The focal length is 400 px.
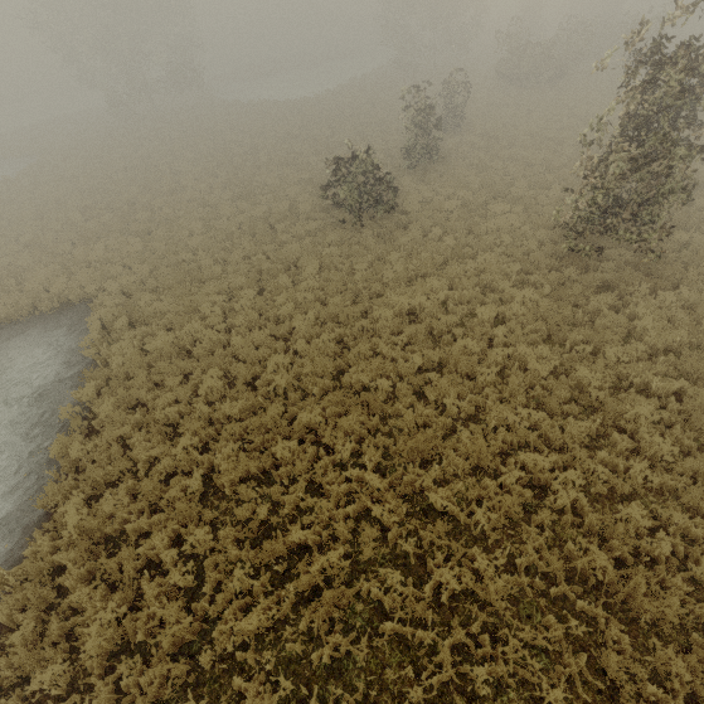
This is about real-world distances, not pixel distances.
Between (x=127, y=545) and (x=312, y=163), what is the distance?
71.9 ft

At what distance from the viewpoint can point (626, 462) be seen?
7426 millimetres

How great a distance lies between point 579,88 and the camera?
2897cm

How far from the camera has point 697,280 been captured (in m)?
11.5

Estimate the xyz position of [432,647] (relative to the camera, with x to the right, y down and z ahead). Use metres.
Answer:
(1.21, 4.42, 6.17)

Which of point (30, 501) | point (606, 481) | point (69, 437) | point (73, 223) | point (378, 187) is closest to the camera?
point (606, 481)

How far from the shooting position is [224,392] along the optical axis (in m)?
10.7

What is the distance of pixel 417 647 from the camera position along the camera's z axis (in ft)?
20.3

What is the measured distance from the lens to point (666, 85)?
8.37 m

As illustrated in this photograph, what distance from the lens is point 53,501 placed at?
28.2 ft

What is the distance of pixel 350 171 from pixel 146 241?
32.7 feet

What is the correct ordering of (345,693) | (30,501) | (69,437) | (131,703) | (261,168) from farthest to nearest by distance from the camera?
(261,168)
(69,437)
(30,501)
(131,703)
(345,693)

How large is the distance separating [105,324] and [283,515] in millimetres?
9824

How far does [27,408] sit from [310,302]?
8.54 metres

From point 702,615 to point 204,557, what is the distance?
8.02 meters

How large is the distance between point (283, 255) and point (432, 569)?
38.0 feet

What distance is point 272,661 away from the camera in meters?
6.26

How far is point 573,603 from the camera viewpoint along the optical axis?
6309 mm

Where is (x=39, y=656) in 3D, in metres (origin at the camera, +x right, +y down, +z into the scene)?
(-4.91, 4.78, 6.62)

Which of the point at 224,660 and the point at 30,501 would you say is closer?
the point at 224,660

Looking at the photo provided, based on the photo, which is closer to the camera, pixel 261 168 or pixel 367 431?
pixel 367 431

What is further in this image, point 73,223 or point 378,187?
point 73,223
